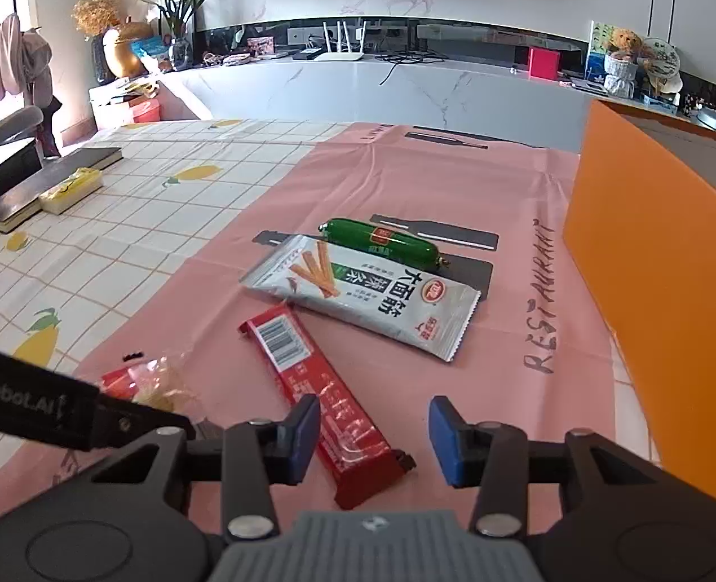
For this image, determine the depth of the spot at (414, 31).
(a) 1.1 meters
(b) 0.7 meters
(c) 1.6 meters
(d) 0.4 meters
c
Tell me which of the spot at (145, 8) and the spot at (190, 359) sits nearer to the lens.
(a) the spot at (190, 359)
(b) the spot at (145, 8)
a
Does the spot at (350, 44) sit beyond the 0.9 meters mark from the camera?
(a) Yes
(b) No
a
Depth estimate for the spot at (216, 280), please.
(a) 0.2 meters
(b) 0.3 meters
b
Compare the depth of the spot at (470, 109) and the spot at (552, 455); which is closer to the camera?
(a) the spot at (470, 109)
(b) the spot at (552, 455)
b
